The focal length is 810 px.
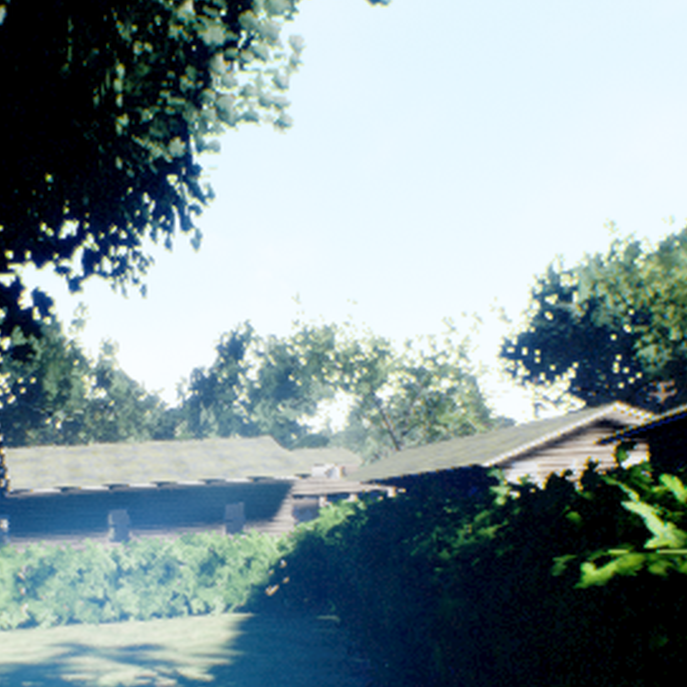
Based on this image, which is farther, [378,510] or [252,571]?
[252,571]

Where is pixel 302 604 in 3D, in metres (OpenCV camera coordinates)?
(-1.22, 8.33, 24.79)

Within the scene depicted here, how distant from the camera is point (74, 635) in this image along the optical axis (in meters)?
19.7

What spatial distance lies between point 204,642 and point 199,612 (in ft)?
18.1

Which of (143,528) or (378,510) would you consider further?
(143,528)

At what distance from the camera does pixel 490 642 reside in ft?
19.6

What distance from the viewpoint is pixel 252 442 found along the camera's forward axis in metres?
39.3

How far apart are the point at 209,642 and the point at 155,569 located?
5.20m

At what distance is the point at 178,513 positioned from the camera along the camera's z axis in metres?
33.2

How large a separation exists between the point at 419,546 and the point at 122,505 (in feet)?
92.8

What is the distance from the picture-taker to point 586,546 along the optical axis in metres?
4.25

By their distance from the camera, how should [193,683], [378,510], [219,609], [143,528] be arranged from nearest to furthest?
[378,510] → [193,683] → [219,609] → [143,528]

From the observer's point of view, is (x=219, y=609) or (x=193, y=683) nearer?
(x=193, y=683)

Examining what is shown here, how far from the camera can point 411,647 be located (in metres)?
8.90

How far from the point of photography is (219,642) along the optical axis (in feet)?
58.3

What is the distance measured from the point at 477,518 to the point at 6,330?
19.7 m

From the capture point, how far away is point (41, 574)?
21154 millimetres

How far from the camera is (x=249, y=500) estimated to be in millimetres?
34363

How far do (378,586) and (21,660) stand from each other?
31.1 feet

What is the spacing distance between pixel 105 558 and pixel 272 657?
847 cm

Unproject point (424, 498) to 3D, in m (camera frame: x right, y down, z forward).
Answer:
(0.91, 1.85, 9.51)

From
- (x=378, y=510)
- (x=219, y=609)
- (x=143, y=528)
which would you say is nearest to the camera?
(x=378, y=510)

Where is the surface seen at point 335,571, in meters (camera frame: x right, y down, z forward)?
(-0.15, 5.42, 18.64)
